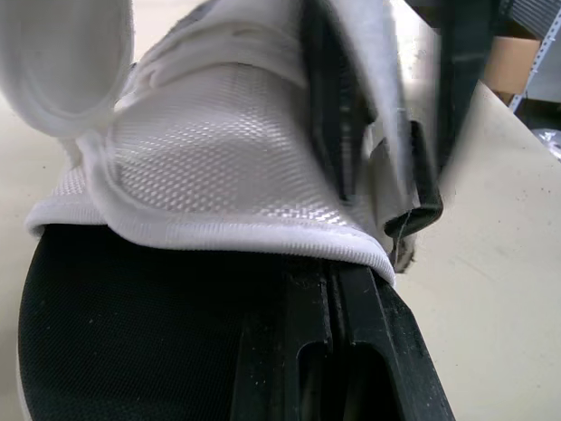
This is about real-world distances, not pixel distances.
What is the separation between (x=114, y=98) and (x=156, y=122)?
1.5 centimetres

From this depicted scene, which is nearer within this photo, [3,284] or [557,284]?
[3,284]

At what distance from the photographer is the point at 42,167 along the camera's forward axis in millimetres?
153

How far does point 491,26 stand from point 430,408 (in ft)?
0.263

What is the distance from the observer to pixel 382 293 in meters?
0.068

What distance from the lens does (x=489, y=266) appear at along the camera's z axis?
134 mm

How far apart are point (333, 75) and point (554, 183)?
167 millimetres

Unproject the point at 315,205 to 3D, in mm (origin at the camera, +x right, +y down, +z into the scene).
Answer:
(7, -1, 74)

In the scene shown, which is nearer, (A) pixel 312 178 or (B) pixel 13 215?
(A) pixel 312 178

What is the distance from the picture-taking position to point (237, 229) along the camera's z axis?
0.068 m

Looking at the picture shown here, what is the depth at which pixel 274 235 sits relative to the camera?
0.219ft

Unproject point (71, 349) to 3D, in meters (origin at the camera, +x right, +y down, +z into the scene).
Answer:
(-0.046, 0.030, 0.077)

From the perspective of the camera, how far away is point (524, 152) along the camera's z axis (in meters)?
0.201

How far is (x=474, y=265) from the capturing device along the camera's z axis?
0.439 feet

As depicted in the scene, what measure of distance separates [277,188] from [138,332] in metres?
0.044

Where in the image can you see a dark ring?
(423, 206)

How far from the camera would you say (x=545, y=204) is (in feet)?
0.547

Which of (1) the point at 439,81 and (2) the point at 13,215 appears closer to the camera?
(1) the point at 439,81
